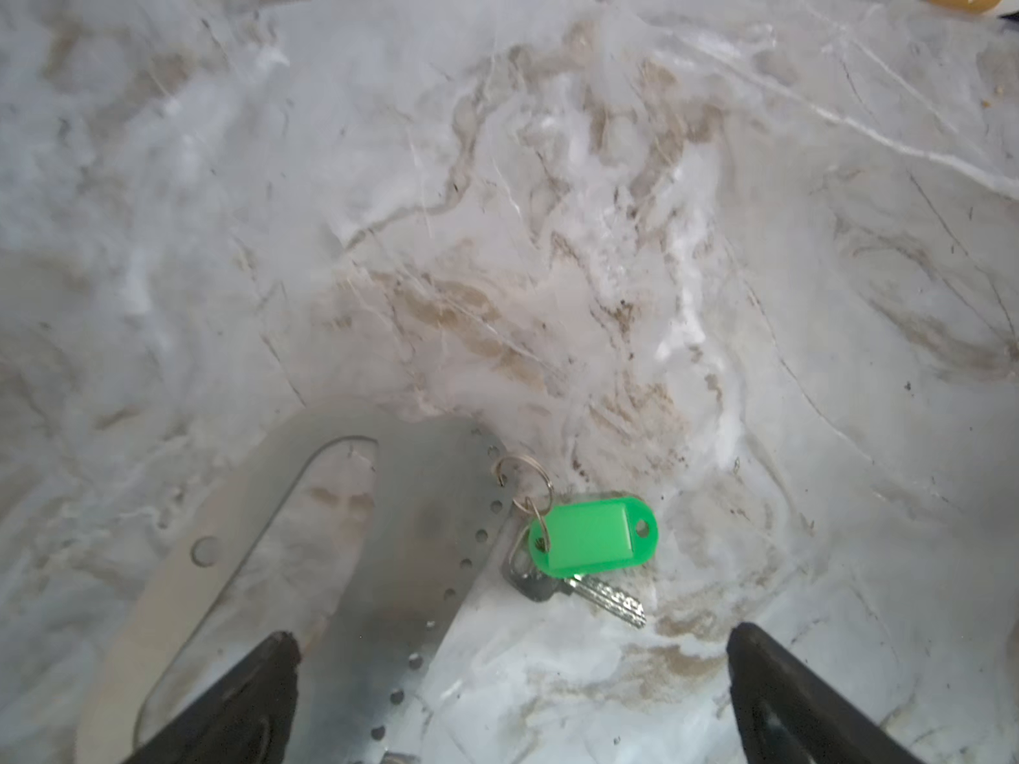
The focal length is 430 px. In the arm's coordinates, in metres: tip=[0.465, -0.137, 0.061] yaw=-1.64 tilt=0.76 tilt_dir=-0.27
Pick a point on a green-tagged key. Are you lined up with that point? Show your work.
Green-tagged key: at (605, 535)
Going straight down, the gripper lands at: (474, 621)
Gap right in the image ≈ 0.044 m
Gap up in the image ≈ 0.025 m
Image right, in the arm's axes = (cos(yaw), sin(yaw)) = (cos(-1.64), sin(-1.64)) = (-0.069, -0.998)
Image up, in the arm's axes = (-sin(yaw), cos(yaw)) = (0.998, -0.069)
Move = gap right · image right + gap up · image up = 0.044 · (-0.069, -0.998) + 0.025 · (0.998, -0.069) = (0.022, -0.046) m
Target = tip + move = (0.465, -0.137) + (0.022, -0.046) = (0.487, -0.183) m
Length of the move = √(0.022² + (-0.046)²) = 0.051 m
Lined up (within 0.02 m)? 0.051 ≥ 0.02, so no
